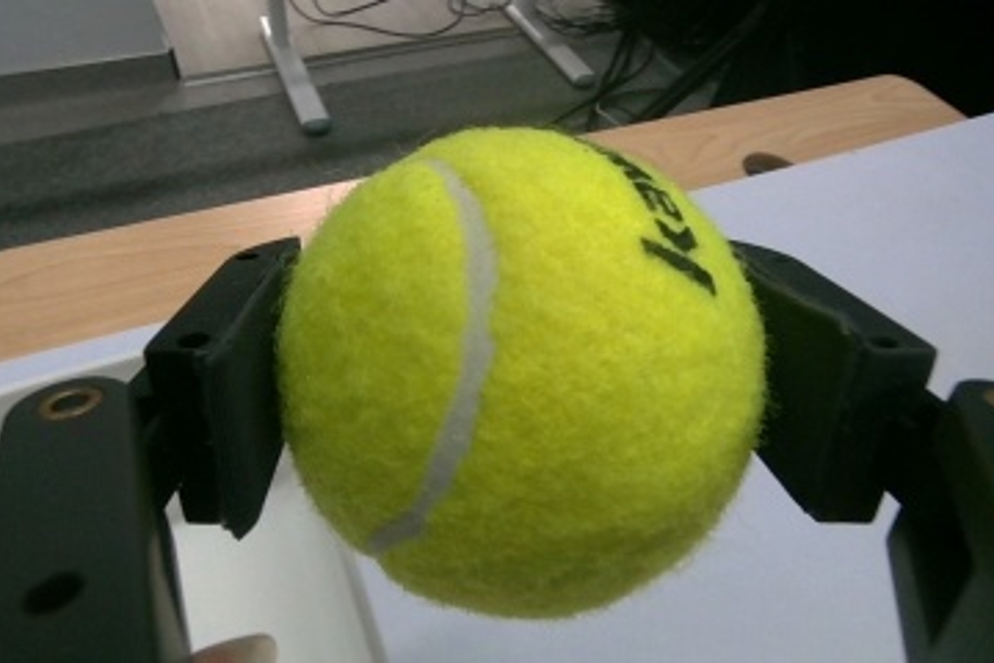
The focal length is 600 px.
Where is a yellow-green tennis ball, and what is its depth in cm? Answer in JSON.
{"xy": [520, 330], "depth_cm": 6.6}
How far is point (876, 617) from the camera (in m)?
0.252
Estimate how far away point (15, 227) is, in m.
1.241
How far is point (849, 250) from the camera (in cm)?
39.8
